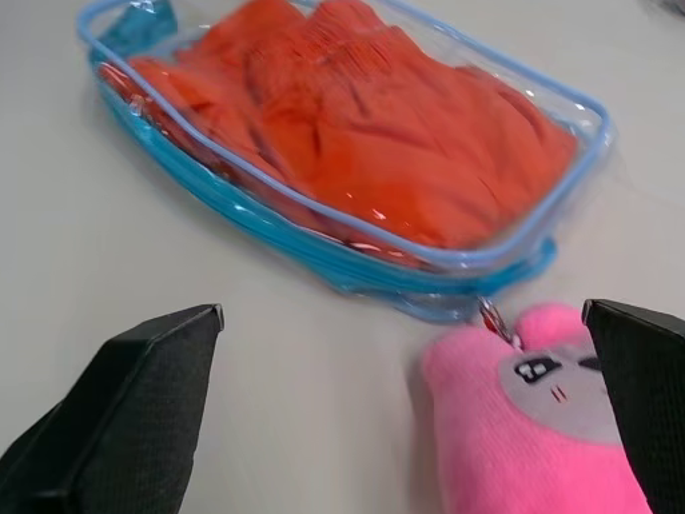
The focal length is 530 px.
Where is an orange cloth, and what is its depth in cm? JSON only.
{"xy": [422, 147], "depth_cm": 25.3}
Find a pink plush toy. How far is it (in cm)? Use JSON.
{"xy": [541, 491], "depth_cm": 13.8}
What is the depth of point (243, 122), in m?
0.249
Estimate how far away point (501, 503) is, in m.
0.139
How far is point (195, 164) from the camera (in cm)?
22.3
